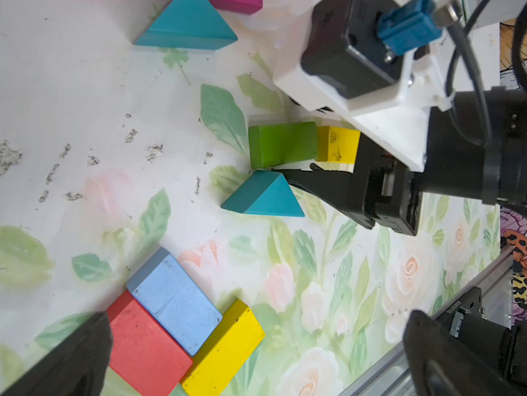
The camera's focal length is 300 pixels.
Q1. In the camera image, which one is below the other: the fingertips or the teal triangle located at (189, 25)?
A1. the fingertips

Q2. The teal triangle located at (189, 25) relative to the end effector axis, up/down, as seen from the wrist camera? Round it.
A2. 8 cm up

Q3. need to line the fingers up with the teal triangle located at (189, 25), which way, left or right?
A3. left

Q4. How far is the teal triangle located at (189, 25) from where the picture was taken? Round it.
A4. 17 cm

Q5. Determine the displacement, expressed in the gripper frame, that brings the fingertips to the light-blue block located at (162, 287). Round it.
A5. 6 cm to the left / 6 cm down / 7 cm forward

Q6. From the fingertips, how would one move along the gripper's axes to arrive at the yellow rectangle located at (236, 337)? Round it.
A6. 2 cm to the left / 11 cm down / 7 cm forward

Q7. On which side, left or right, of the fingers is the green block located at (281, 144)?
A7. right

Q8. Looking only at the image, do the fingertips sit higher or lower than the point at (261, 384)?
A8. higher

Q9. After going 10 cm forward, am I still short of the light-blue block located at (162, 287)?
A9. no

